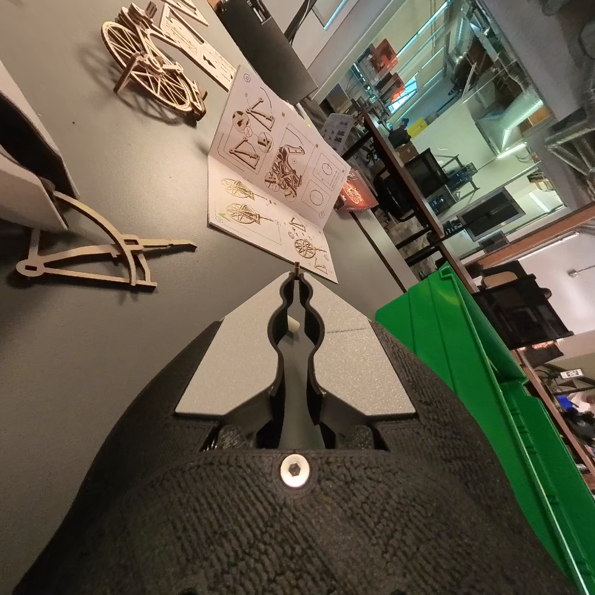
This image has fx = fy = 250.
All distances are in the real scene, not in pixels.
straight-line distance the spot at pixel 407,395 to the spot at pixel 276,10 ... 198.7 inches.
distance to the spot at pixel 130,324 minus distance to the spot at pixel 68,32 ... -2.3 inches.
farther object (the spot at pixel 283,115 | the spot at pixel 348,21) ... The spot at pixel 348,21.
